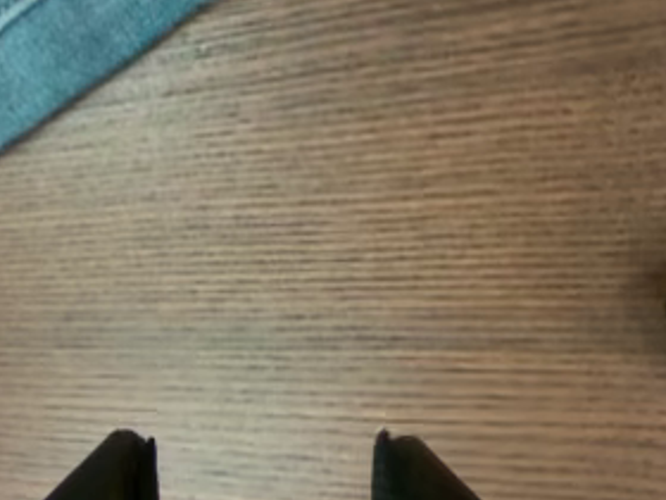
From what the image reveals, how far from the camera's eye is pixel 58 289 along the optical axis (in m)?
0.176

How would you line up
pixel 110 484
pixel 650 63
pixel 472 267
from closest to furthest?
1. pixel 110 484
2. pixel 650 63
3. pixel 472 267

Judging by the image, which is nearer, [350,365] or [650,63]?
[650,63]

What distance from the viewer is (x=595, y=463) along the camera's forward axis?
152 mm

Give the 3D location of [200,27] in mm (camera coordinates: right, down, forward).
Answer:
(-25, -43, 143)

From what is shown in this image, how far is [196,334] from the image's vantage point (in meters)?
0.169

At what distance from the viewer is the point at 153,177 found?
0.518 feet

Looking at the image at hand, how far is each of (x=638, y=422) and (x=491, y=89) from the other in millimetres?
66

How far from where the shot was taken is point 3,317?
184mm

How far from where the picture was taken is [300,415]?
0.168 m

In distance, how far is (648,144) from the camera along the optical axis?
0.424 ft

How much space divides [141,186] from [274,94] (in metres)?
0.037

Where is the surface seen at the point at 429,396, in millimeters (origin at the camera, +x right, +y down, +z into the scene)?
(19, 28, 157)

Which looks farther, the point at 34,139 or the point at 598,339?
the point at 34,139

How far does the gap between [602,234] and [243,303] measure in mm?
71

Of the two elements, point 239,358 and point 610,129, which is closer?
point 610,129

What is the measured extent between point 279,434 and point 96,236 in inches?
2.32

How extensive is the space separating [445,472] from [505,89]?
0.239ft

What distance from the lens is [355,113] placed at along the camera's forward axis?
141 mm

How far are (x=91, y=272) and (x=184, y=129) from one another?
4.3 cm

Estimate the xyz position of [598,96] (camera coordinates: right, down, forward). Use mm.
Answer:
(43, -25, 129)

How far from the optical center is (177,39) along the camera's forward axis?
146 millimetres

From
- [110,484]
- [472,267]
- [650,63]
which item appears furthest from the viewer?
[472,267]
